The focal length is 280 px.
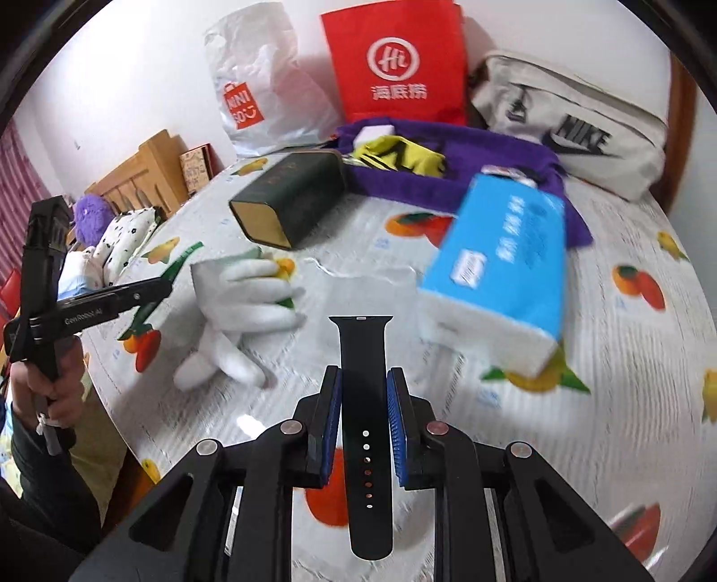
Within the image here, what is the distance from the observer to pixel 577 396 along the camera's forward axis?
143 mm

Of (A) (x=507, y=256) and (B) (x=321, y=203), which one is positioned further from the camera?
(B) (x=321, y=203)

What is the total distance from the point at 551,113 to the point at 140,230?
1424 millimetres

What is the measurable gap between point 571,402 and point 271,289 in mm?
253

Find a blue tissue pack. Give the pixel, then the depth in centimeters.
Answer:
[506, 264], 14.8 centimeters

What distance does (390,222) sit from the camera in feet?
0.931

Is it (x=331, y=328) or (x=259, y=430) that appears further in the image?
(x=331, y=328)

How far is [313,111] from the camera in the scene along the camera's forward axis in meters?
0.418

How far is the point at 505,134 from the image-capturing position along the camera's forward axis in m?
0.333

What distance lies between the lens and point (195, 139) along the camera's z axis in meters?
0.692

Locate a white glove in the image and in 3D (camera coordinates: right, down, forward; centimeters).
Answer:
[242,308], at (-10.2, 0.3, 21.5)

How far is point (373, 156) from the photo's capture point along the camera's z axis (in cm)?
31.4

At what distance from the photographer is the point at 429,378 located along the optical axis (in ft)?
0.575

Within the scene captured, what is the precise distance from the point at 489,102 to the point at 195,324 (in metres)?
0.527

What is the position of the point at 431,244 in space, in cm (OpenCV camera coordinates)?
(6.5, -5.8, 25.5)

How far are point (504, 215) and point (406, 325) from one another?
11.2cm

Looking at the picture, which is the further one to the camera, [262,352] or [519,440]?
[262,352]

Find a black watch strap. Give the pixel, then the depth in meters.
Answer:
(365, 430), 0.112 meters

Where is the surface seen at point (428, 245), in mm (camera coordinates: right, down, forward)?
(61, -57, 255)

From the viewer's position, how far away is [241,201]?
0.250m
